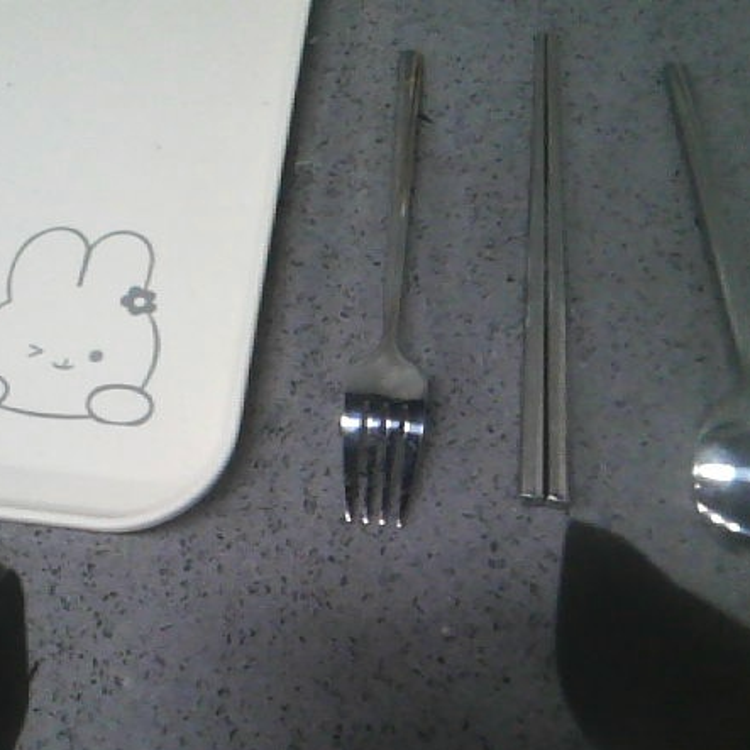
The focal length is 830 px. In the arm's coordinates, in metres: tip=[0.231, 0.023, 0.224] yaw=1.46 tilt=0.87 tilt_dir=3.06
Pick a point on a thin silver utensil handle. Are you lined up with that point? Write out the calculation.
Thin silver utensil handle: pixel (408, 77)
Going straight down, the gripper lands at: (319, 724)
Offset right in the picture ≈ 0.042 m
Offset up in the picture ≈ 0.224 m
Picture right, in the arm's axes = (cos(yaw), sin(yaw)) = (cos(1.46), sin(1.46)) = (0.111, 0.994)
Picture up, in the arm's axes = (-sin(yaw), cos(yaw)) = (-0.994, 0.111)
Move = offset right × picture right + offset up × picture up = 0.042 × (0.111, 0.994) + 0.224 × (-0.994, 0.111) = (-0.218, 0.067) m
New position = tip + move = (0.231, 0.023) + (-0.218, 0.067) = (0.013, 0.090) m
Distance to move = √((-0.218)² + 0.067²) = 0.228 m
Lined up (within 0.02 m)? 0.228 ≥ 0.02, so no
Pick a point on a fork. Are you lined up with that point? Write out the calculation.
Fork: pixel (381, 422)
Going straight down, the gripper lands at: (319, 724)
Offset right in the picture ≈ 0.022 m
Offset up in the picture ≈ 0.083 m
Picture right, in the arm's axes = (cos(yaw), sin(yaw)) = (cos(1.46), sin(1.46)) = (0.111, 0.994)
Picture up, in the arm's axes = (-sin(yaw), cos(yaw)) = (-0.994, 0.111)
Move = offset right × picture right + offset up × picture up = 0.022 × (0.111, 0.994) + 0.083 × (-0.994, 0.111) = (-0.080, 0.031) m
New position = tip + move = (0.231, 0.023) + (-0.080, 0.031) = (0.151, 0.054) m
Distance to move = √((-0.080)² + 0.031²) = 0.086 m
Lined up (within 0.02 m)? 0.086 ≥ 0.02, so no
